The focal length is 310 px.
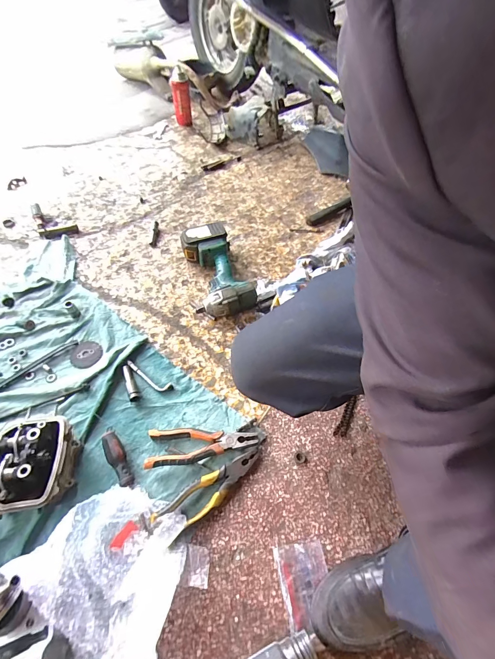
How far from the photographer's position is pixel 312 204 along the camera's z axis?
1011 mm

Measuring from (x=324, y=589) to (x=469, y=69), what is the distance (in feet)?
1.884

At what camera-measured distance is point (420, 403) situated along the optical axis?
0.211 m

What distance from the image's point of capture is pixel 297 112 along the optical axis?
4.537 ft

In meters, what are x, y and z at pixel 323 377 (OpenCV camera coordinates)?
(0.098, 0.062, 0.403)

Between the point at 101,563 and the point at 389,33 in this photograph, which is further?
the point at 101,563

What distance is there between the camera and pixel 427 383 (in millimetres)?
195

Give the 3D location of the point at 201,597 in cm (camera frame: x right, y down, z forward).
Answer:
(-6.8, 39.7, 46.2)

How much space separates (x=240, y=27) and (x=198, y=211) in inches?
29.55

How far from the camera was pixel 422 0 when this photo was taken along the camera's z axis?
0.303 feet

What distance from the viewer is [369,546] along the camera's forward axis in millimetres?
502

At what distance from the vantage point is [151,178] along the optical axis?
103.6 centimetres

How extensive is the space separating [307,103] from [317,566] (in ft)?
5.328

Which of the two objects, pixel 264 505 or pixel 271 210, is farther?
pixel 271 210

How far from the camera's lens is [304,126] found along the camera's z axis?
1.323m

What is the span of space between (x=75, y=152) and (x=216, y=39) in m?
0.781

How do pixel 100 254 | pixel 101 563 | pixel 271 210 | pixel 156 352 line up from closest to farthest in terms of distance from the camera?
pixel 101 563, pixel 156 352, pixel 100 254, pixel 271 210

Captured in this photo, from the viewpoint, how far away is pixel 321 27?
879 millimetres

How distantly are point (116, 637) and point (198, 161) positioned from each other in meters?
1.222

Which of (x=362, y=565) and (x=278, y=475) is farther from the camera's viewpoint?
(x=278, y=475)

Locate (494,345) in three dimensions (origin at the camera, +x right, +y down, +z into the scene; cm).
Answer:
(13.3, 0.8, 16.8)

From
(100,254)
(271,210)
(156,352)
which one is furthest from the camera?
(271,210)
